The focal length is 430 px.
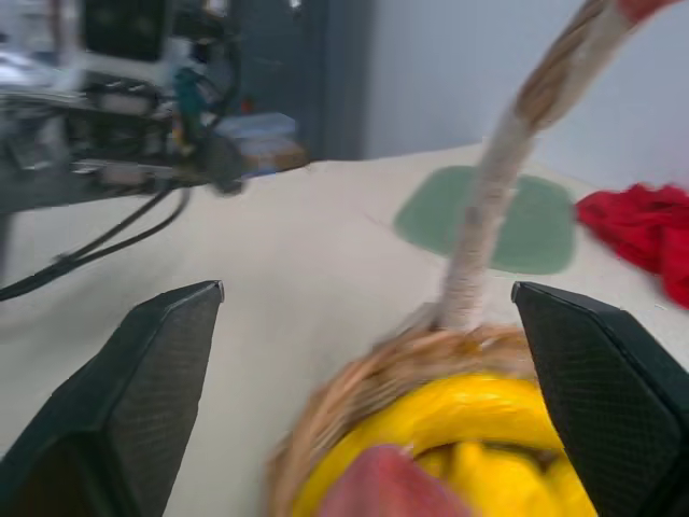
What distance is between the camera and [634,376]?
62 mm

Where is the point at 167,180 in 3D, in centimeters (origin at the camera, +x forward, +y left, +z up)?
(22.1, 8.9, 4.0)

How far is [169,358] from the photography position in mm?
72

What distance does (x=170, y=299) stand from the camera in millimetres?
79

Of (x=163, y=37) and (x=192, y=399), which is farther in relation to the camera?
(x=163, y=37)

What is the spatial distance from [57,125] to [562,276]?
0.451 meters

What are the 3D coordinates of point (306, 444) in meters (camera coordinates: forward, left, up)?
(0.155, 0.012, -0.069)

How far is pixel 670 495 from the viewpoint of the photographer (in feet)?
0.193

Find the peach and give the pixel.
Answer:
[377,486]

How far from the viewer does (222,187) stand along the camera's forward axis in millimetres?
206

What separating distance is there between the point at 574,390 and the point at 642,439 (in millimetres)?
16

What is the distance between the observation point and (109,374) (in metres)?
0.060

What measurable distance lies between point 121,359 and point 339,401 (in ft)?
0.416

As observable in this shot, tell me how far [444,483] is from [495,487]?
0.90 inches

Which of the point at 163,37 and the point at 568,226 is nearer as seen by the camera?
the point at 163,37

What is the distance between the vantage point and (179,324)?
0.077 meters

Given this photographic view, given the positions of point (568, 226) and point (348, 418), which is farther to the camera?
point (568, 226)

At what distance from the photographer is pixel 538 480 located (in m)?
0.187
